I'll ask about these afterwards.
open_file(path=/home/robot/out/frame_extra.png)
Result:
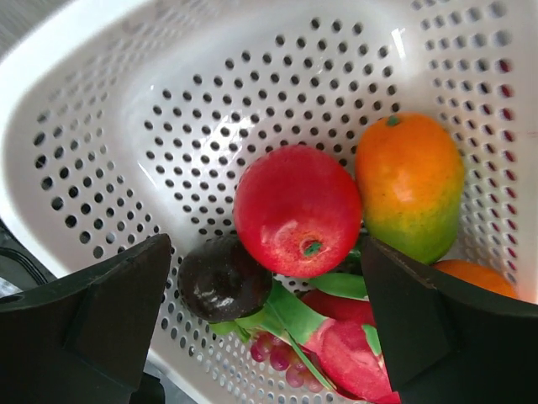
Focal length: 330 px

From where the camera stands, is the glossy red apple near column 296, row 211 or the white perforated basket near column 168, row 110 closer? the glossy red apple
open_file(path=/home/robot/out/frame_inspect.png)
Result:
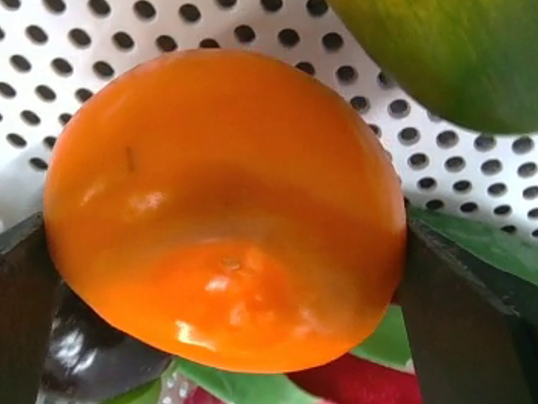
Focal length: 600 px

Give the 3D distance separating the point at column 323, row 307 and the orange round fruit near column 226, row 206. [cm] about 2.9 cm
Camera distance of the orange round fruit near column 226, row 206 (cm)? about 11.0 cm
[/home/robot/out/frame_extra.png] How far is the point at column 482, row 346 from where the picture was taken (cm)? about 6.3 cm
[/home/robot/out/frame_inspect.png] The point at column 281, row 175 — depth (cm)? about 11.2 cm
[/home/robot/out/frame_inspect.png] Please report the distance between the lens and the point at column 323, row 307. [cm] about 12.1 cm
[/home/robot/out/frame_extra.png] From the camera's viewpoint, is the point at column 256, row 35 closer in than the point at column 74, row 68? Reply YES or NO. NO
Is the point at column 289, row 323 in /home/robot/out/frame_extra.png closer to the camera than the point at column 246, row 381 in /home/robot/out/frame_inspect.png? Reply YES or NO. NO
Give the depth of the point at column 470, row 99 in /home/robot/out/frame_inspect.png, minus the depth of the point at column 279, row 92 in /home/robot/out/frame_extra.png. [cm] -8.7 cm
